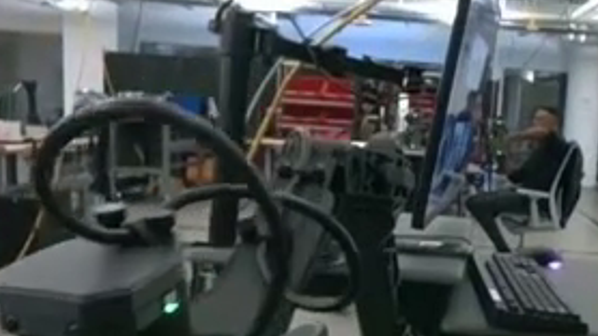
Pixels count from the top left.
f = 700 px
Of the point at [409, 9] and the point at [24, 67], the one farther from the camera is the point at [24, 67].
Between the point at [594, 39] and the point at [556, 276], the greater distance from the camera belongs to the point at [594, 39].
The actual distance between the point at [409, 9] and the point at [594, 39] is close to 1.37 m.
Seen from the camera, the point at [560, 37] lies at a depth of 4.93 m.
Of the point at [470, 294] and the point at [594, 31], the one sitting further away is the point at [594, 31].
